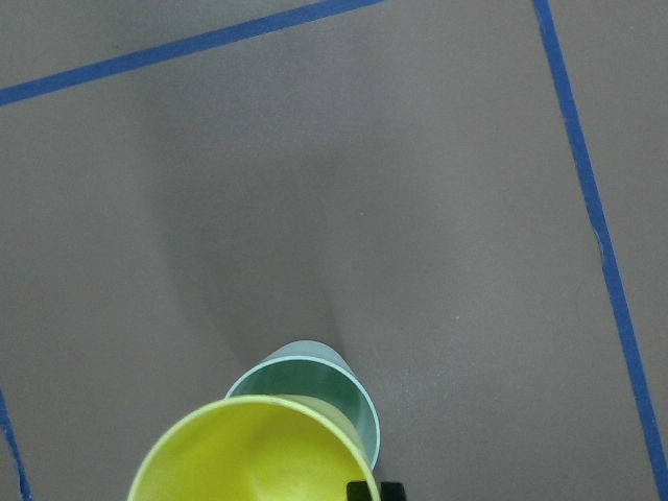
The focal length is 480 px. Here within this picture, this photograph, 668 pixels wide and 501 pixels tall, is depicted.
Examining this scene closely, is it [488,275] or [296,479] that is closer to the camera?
[296,479]

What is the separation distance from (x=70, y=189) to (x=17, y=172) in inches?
1.40

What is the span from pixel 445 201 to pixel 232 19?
17.8cm

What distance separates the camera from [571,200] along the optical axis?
12.22 inches

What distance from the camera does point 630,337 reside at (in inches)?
12.29

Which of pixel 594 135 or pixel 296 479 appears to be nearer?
pixel 296 479

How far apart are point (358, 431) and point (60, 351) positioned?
0.200 m

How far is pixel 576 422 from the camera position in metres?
0.314

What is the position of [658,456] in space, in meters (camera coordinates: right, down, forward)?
(0.214, 0.137, 0.315)

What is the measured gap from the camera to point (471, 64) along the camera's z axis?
0.307m

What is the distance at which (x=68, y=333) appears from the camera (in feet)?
1.011

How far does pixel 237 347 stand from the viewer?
0.310 metres

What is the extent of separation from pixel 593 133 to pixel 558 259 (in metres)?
0.084

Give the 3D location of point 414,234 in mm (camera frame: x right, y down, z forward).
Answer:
(52, -9, 310)

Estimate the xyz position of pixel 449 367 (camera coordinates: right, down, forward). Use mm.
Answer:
(74, 77, 312)

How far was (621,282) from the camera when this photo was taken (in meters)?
0.312

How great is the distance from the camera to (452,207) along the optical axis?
0.310 m

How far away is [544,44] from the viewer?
1.010ft

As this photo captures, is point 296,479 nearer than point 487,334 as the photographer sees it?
Yes

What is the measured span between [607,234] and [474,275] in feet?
0.297

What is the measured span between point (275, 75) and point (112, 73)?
103 mm
